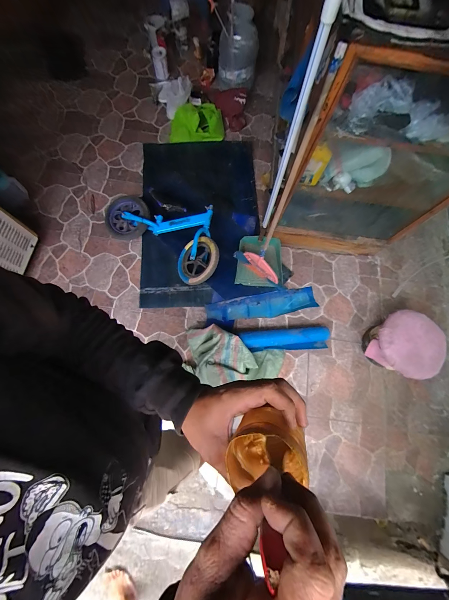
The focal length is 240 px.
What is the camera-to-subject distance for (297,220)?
1276mm

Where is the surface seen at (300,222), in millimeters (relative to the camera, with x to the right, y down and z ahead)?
(411, -415, 1289)

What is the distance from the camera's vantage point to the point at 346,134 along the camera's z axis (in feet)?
2.572

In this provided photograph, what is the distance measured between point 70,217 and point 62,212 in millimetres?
56

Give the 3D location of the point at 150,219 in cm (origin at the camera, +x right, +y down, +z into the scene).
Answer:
(-44.4, -48.0, 143.3)

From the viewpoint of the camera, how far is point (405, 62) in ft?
1.921

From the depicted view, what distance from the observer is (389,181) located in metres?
0.976

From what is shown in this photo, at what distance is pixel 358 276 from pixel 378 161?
2.364ft

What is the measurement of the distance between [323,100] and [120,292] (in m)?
1.235

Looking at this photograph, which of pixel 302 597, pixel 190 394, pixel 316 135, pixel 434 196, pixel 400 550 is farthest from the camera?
pixel 400 550

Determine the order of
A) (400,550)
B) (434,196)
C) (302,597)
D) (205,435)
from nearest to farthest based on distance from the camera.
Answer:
(302,597) < (205,435) < (434,196) < (400,550)

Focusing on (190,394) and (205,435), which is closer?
(205,435)

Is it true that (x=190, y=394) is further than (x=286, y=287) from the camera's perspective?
No

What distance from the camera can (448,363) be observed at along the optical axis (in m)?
1.381

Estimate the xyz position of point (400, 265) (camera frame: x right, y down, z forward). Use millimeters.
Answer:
(1135, -221, 1546)

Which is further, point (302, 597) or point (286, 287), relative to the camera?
point (286, 287)

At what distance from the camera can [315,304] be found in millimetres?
1371

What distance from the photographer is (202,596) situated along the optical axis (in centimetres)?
12.3

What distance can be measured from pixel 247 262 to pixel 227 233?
0.329m

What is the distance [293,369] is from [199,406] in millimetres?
1163

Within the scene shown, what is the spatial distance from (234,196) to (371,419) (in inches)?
58.76

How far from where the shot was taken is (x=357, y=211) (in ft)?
3.788

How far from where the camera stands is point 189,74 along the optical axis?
6.779ft
